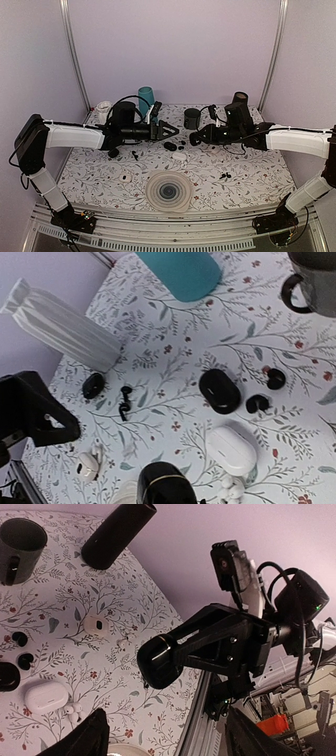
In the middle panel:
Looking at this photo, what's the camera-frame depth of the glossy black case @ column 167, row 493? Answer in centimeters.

8.3 centimeters.

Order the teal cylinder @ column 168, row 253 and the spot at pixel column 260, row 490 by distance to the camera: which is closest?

Should be the spot at pixel column 260, row 490.

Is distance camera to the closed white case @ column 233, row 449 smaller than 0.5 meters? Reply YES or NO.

YES

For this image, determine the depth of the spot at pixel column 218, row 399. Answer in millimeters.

Estimated at 283 millimeters.

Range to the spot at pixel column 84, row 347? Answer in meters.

Depth: 0.423 meters.

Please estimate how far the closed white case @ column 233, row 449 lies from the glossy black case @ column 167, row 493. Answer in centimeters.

Around 17.8 centimeters.

